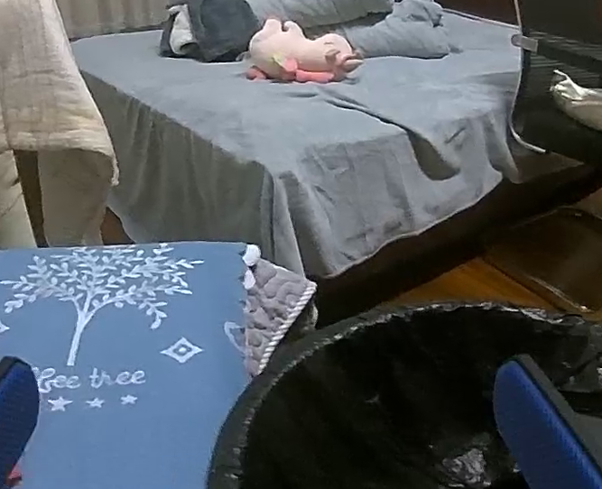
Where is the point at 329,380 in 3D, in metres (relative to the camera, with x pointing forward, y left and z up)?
(0.433, -0.024, -0.108)

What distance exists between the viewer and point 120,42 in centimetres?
209.7

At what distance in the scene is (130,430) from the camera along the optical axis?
0.371 m

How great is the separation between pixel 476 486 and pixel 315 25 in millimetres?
1575

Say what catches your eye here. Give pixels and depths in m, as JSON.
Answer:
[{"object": "black bag", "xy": [446, 486], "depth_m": 0.457}]

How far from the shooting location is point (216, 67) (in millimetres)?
1606

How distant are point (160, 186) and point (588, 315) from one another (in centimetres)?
114.5

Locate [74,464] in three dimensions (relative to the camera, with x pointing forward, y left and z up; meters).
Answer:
(0.339, 0.154, -0.155)

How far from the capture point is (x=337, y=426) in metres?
0.430

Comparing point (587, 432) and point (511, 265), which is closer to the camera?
point (587, 432)

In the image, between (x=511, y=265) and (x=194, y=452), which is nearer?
(x=194, y=452)

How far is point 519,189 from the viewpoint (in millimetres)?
1511

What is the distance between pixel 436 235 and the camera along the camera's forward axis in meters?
1.335

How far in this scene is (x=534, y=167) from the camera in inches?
56.93

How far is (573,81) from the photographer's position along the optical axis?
4.309 ft

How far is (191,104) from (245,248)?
0.744 metres

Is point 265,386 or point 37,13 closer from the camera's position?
point 265,386

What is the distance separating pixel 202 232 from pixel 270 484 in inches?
37.75
